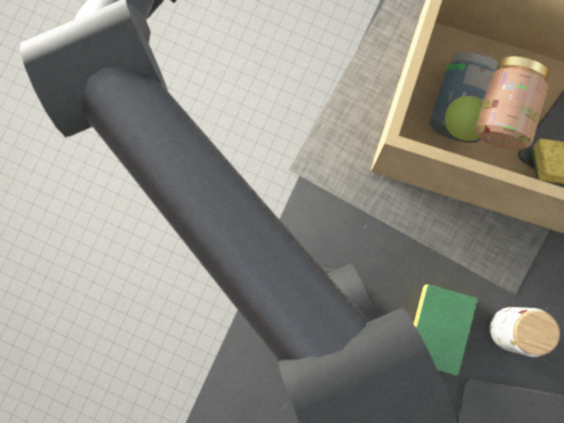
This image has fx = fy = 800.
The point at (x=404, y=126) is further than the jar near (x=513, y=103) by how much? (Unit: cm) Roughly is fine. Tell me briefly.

About 20 cm further away.

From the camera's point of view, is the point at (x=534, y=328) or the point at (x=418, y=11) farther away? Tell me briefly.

That's the point at (x=418, y=11).

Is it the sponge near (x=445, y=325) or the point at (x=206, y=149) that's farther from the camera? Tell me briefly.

It would be the sponge near (x=445, y=325).

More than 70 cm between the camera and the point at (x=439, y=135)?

yes

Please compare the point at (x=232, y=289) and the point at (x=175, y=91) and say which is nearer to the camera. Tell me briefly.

Closer: the point at (x=232, y=289)

